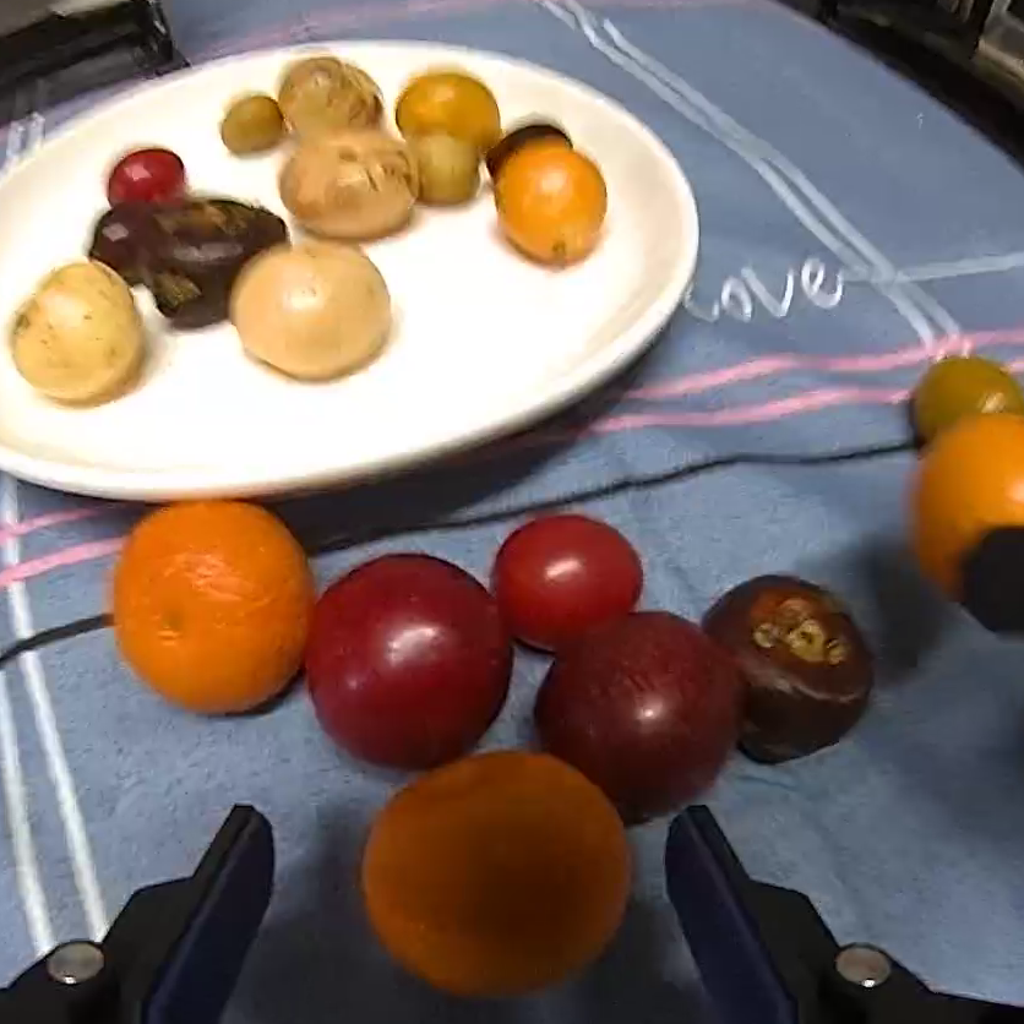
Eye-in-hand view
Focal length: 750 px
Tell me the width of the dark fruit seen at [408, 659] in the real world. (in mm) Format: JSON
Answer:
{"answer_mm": 38}
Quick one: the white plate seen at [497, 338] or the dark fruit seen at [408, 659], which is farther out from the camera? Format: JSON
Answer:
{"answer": "white plate"}
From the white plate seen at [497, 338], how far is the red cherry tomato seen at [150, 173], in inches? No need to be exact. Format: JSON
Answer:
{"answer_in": 6}
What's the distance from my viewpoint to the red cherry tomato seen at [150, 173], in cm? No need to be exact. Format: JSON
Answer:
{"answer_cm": 21}
